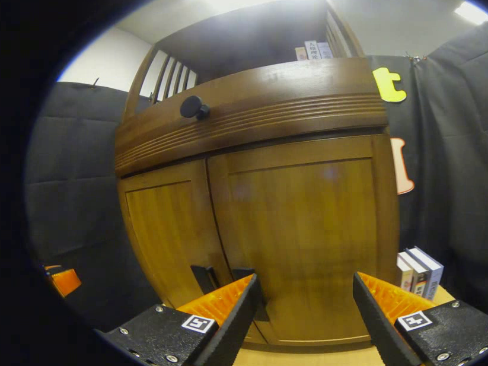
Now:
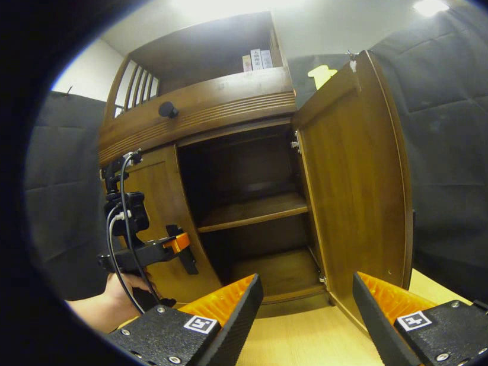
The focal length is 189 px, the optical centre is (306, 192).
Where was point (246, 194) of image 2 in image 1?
hidden
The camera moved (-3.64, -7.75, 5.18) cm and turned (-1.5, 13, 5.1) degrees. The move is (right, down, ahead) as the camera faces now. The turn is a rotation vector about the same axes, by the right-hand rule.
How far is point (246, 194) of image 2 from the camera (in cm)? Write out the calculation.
Same point in image 1: hidden, so can't triangulate
Estimated depth ≈ 74.0 cm
